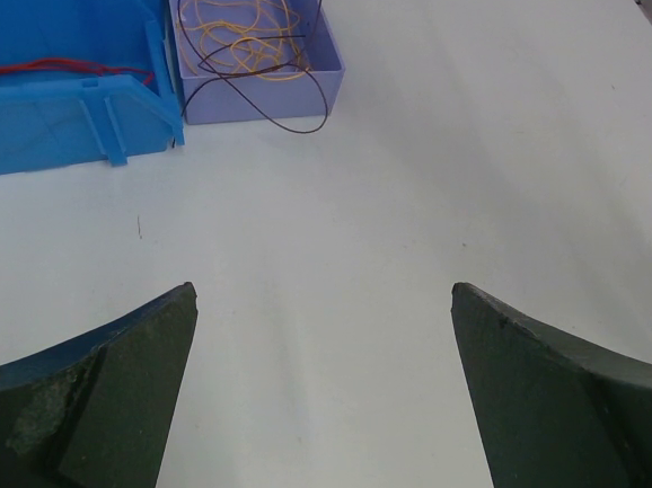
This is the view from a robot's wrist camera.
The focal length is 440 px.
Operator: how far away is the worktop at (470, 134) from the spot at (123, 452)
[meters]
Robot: approximately 0.547 m
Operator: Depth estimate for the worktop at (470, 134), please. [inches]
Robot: approximately 21.9 in
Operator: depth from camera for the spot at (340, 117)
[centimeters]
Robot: approximately 52.6 cm
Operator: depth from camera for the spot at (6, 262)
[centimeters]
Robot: approximately 38.1 cm
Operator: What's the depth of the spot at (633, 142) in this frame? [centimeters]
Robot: approximately 61.6 cm
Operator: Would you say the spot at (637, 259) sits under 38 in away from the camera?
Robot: yes
